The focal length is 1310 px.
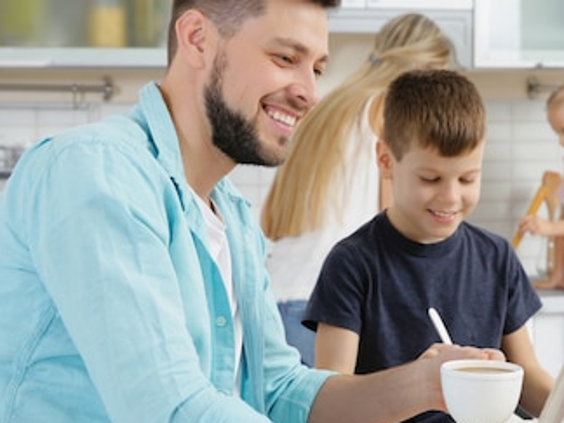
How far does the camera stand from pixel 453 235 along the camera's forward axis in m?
2.35

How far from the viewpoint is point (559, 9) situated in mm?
3711

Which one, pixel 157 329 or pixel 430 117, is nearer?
pixel 157 329

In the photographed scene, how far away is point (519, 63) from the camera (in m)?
3.67

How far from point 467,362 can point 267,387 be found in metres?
0.36

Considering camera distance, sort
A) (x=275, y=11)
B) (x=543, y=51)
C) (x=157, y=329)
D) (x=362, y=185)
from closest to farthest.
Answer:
(x=157, y=329) → (x=275, y=11) → (x=362, y=185) → (x=543, y=51)

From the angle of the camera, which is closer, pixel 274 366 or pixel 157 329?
pixel 157 329

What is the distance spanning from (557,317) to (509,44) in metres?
0.78

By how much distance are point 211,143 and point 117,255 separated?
35 centimetres

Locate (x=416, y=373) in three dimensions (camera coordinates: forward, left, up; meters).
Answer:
(1.66, -0.17, -0.21)

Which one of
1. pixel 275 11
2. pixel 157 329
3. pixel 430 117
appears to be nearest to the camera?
pixel 157 329

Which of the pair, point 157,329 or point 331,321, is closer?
point 157,329

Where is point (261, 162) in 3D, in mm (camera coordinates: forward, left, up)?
(1639, 25, 61)

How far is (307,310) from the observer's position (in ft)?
7.51

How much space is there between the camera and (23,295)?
55.4 inches

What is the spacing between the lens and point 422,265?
2.31 meters

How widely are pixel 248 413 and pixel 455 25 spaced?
2.48 metres

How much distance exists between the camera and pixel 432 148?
2222mm

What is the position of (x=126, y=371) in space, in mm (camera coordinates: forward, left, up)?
(1283, 151, -156)

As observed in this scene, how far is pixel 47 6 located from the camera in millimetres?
3407

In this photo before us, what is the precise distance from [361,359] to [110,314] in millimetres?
1047

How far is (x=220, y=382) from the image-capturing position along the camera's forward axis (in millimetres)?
1616

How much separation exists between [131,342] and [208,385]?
90 mm
